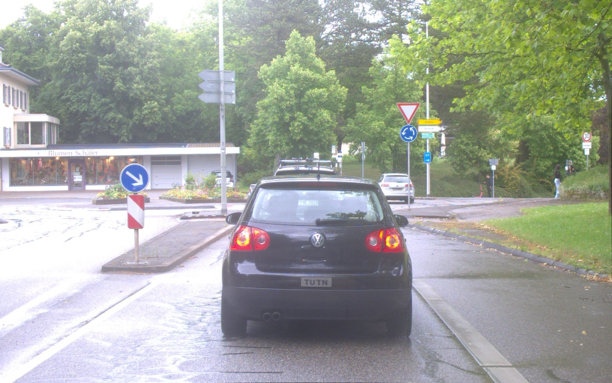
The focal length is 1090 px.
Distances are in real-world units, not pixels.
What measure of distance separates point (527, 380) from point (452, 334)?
2391mm

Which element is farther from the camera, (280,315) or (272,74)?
(272,74)

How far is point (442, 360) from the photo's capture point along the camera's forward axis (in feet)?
30.0

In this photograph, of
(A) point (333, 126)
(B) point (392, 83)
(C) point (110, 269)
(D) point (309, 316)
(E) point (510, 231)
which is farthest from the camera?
(B) point (392, 83)

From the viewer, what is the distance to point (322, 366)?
8.74m

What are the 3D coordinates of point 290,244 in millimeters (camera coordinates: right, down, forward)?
(-118, 479, 9249)

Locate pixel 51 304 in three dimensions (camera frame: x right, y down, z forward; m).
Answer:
(-2.81, 1.29, 12.19)

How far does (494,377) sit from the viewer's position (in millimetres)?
8255

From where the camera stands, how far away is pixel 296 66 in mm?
74462

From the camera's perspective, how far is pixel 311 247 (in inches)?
362

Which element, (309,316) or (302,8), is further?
(302,8)

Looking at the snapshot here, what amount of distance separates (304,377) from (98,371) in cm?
157

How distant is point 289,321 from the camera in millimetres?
9397

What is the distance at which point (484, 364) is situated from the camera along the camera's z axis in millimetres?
8747

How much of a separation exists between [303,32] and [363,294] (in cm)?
6575

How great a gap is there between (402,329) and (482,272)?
7.61 m

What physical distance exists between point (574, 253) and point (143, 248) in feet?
26.7

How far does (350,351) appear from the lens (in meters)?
9.40

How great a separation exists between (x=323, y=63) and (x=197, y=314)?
209 feet

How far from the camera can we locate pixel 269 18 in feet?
261

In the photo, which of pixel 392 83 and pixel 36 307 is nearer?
pixel 36 307

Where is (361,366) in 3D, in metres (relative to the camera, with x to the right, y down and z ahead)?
(0.46, 1.44, 8.82)

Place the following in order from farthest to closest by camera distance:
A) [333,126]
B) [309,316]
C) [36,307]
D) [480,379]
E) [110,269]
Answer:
[333,126]
[110,269]
[36,307]
[309,316]
[480,379]
